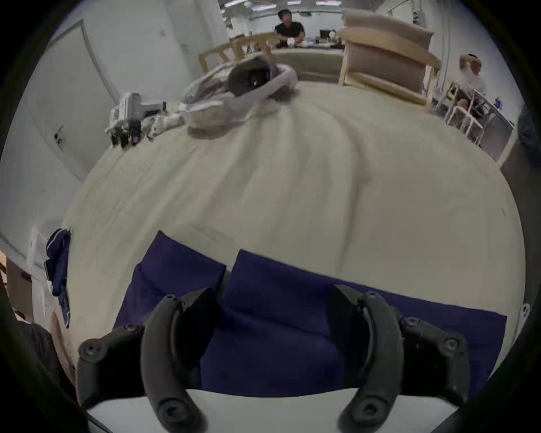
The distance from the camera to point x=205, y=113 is 22.8 cm.
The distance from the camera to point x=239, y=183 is 18.3 cm.
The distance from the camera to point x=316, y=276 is 11.4 cm.
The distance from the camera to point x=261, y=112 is 27.4 cm.
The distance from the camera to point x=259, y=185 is 17.7 cm.
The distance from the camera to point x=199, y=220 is 16.7 cm.
